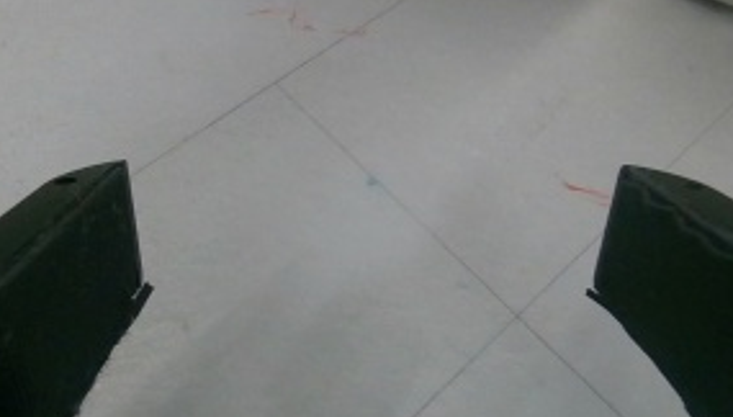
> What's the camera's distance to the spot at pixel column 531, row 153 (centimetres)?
approximately 15.9cm
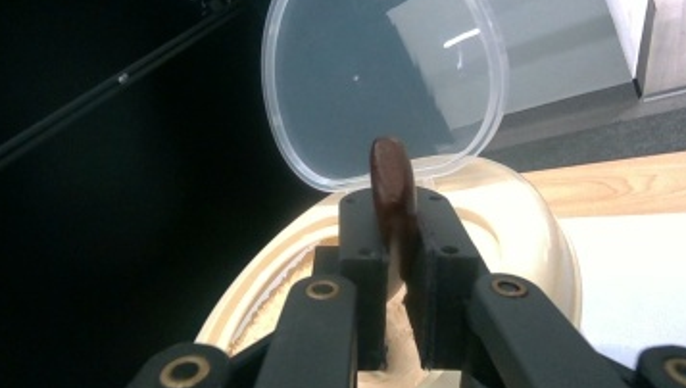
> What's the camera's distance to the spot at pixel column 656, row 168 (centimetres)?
approximately 36.6cm
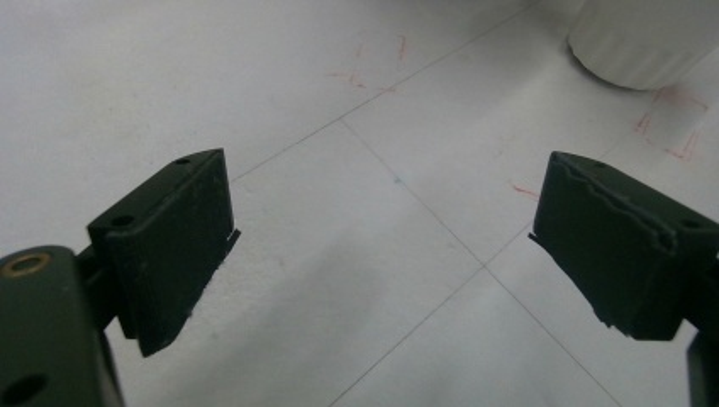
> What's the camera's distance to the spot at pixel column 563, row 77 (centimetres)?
approximately 19.7cm
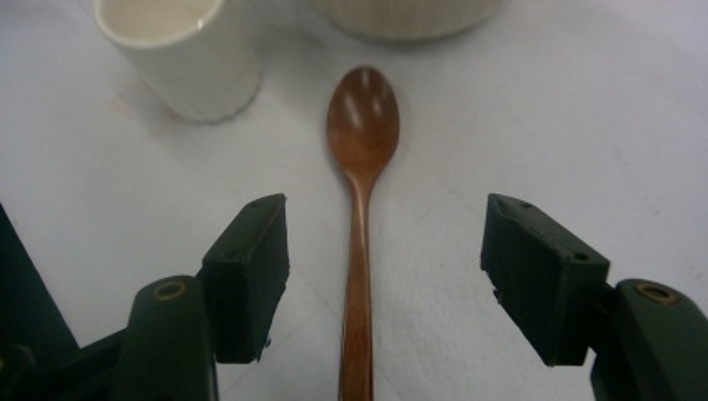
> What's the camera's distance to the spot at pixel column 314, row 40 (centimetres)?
approximately 24.3cm
